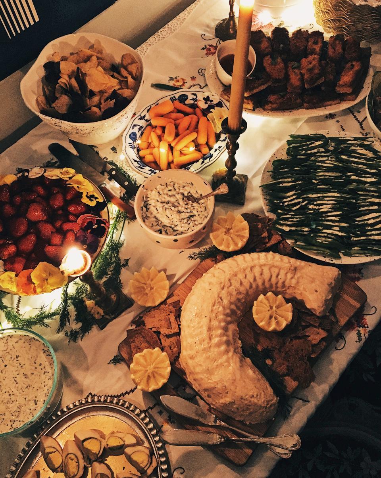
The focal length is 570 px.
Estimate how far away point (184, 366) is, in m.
0.962
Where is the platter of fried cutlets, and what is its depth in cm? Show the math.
Position in the image: (302, 74)
Edges: (207, 83), (371, 68)
Size in the image = √((371 − 207)² + (83 − 68)²) = 165 px
Physical size ≈ 33.7 cm
Distance from the camera = focal length × physical size / size in the image = 570 × 33.7 / 165 = 116.4 cm
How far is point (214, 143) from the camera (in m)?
1.114
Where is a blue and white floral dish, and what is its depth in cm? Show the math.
Position in the image: (146, 120)
Edges: (123, 151), (226, 107)
Size in the image = √((226 − 123)² + (151 − 107)²) = 112 px
Physical size ≈ 22.3 cm
Distance from the camera = focal length × physical size / size in the image = 570 × 22.3 / 112 = 113.5 cm
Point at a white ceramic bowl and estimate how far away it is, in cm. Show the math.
Position in the image: (81, 129)
Edges: (56, 39), (107, 142)
Size in the image = √((107 − 56)² + (142 − 39)²) = 115 px
Physical size ≈ 22.6 cm
Distance from the camera = focal length × physical size / size in the image = 570 × 22.6 / 115 = 112.0 cm
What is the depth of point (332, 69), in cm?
115.8
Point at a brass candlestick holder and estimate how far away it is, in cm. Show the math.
Position in the image: (230, 166)
Edges: (227, 118), (232, 203)
Size in the image = √((232 − 227)² + (203 − 118)²) = 85 px
Physical size ≈ 16.7 cm
Distance from the camera = focal length × physical size / size in the image = 570 × 16.7 / 85 = 112.0 cm
